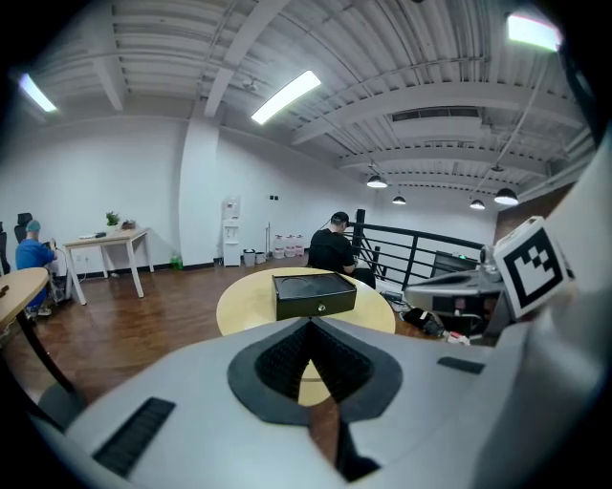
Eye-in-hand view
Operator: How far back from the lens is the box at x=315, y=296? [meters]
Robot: I'd estimate 0.368 m.
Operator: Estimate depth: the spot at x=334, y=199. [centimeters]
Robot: Around 429.5 cm.
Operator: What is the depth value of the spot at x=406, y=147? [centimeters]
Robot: 267.3 cm or so.
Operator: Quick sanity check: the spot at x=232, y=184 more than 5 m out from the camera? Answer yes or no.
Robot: No
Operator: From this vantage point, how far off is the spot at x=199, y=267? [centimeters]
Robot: Estimated at 217.8 cm.
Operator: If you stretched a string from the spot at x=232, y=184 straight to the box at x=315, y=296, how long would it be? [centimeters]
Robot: Roughly 282.4 cm.
